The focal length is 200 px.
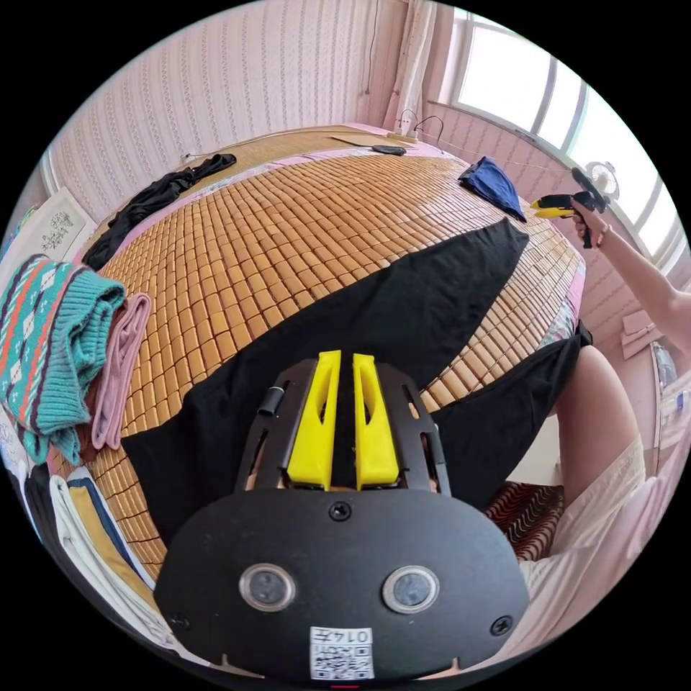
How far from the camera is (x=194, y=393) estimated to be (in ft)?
0.666

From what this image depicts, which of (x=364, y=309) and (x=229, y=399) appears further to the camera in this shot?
(x=364, y=309)

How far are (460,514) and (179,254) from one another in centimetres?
55.4

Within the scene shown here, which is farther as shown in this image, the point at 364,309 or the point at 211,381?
the point at 364,309

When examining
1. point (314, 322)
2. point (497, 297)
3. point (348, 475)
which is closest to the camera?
point (348, 475)

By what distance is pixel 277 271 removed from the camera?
0.309 m

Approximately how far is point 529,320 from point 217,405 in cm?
52.9

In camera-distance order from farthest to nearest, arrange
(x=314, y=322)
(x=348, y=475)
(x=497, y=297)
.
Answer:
(x=497, y=297) → (x=314, y=322) → (x=348, y=475)

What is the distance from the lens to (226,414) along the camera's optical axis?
0.655 ft

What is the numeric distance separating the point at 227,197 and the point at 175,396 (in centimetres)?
57.6

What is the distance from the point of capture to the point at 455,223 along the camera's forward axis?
40.7cm

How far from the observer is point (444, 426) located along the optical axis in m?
0.215

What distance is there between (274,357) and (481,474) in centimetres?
29.7

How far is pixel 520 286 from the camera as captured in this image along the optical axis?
1.097 feet

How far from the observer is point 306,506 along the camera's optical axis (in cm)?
4.7

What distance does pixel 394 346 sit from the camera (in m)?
0.252

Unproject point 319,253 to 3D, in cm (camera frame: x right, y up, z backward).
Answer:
(-4.9, 17.5, -33.0)

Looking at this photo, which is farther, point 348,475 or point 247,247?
point 247,247

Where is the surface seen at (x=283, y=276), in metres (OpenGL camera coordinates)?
(-0.103, 0.122, -0.303)

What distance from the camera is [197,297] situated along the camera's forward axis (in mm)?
276

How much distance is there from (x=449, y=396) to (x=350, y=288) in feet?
0.655

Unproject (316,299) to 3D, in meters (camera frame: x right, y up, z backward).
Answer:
(-0.046, 0.078, -0.285)

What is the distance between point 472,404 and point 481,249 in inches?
13.71
